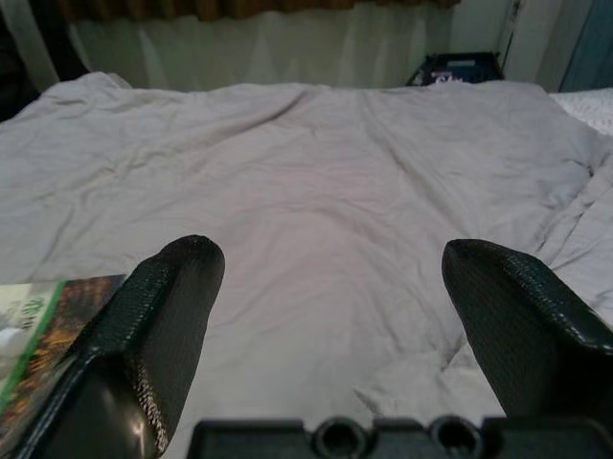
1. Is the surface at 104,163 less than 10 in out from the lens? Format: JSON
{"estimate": false}
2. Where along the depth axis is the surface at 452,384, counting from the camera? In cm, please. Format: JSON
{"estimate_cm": 29}
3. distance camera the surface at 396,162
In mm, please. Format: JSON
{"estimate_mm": 719}
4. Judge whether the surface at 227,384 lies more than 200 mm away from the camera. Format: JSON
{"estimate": true}
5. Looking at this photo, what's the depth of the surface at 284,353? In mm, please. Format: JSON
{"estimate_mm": 404}
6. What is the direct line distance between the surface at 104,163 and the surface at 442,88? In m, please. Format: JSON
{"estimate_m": 0.81}
